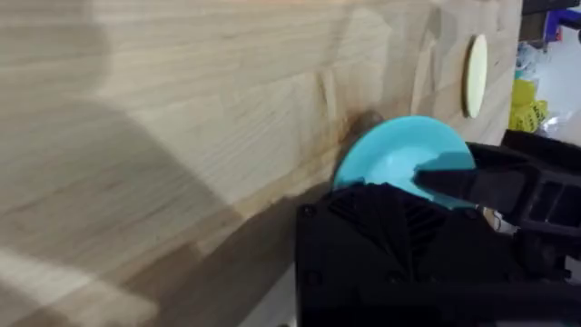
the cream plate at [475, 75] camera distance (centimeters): 47
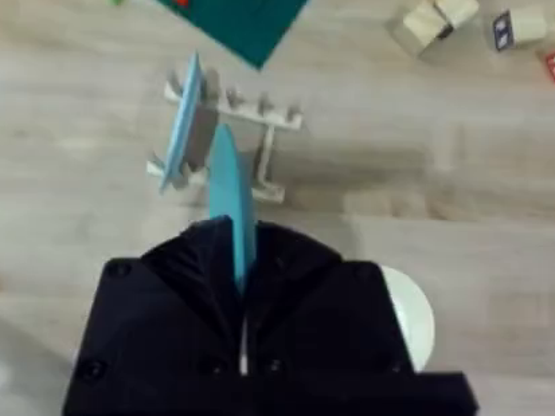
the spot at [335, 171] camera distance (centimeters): 46
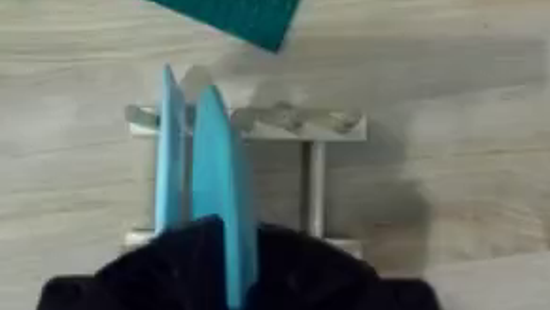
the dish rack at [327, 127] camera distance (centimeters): 37
